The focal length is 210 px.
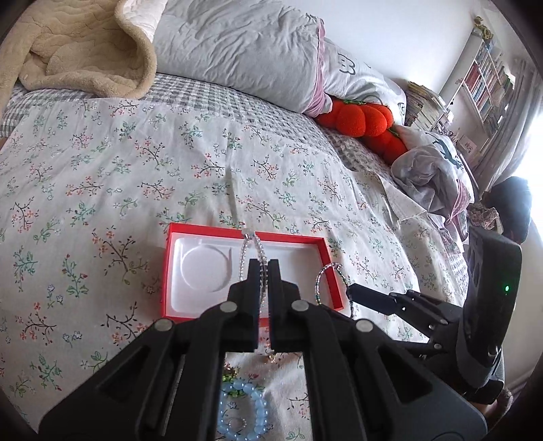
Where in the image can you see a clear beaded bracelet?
(253, 239)

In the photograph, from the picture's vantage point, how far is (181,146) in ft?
1.103

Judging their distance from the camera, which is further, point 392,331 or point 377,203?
point 377,203

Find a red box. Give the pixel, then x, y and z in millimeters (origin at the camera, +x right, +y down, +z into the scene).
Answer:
(176, 271), at (-80, 54, 178)

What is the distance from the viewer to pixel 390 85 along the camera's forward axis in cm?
77.8

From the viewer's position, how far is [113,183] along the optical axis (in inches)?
9.49

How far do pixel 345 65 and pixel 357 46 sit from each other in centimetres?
34.8

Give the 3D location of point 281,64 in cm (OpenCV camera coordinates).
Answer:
(5.7, -44.8, 51.2)

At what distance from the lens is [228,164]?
0.370m

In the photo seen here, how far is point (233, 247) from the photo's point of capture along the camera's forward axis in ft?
0.713

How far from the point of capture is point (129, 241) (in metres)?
0.204

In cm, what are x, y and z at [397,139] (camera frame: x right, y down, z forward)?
(58.4, -32.1, 72.6)

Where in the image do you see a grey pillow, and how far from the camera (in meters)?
(244, 54), 0.481 meters

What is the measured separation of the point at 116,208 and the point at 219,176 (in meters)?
0.181

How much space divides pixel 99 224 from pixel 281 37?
69.3cm

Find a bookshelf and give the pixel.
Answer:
(485, 78)

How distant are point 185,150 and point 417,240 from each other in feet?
1.940

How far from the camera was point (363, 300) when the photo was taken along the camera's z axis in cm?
17.1

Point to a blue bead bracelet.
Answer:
(258, 410)

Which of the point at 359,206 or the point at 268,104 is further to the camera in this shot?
the point at 268,104

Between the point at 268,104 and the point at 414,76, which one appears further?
the point at 414,76

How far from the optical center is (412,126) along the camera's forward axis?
0.913 m

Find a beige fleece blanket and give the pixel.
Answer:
[74,50]
